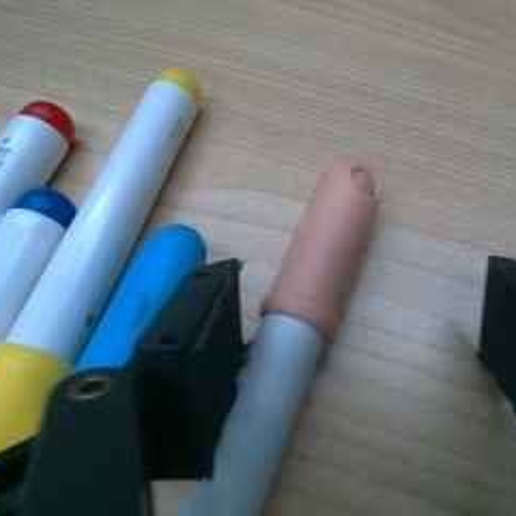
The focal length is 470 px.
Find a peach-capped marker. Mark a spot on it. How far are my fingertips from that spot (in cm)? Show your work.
Where the fingertips would meet: at (361, 285), depth ≈ 11.2 cm
Peach-capped marker: at (312, 284), depth ≈ 10.3 cm
Forward = object depth - fingertip depth = 10.3 - 11.2 = -0.9 cm
Right of the fingertips ≈ -1.1 cm
Down from the fingertips ≈ -0.1 cm
Total distance = sqrt(forward^2 + right^2 + down^2) = sqrt((-0.9)^2 + (-1.1)^2 + (-0.1)^2) = 1.4 cm
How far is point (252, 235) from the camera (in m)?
0.12
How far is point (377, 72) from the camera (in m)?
0.16
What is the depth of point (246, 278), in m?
0.12
